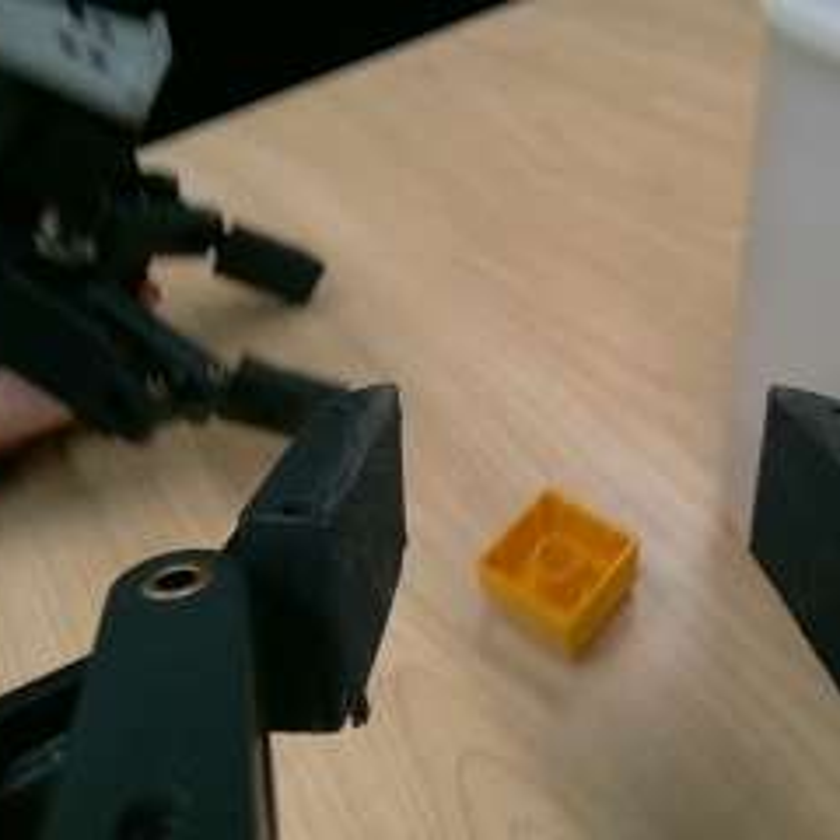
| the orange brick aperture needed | 3.5 cm. |
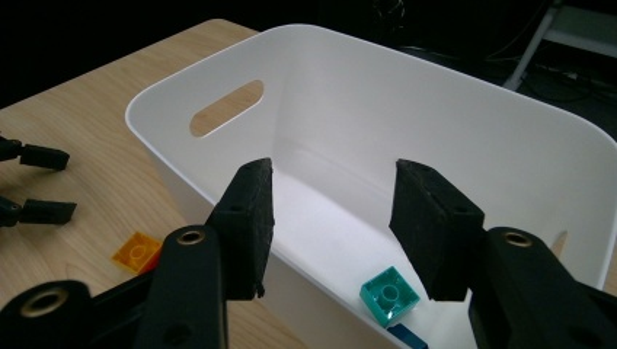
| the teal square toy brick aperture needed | 3.5 cm. |
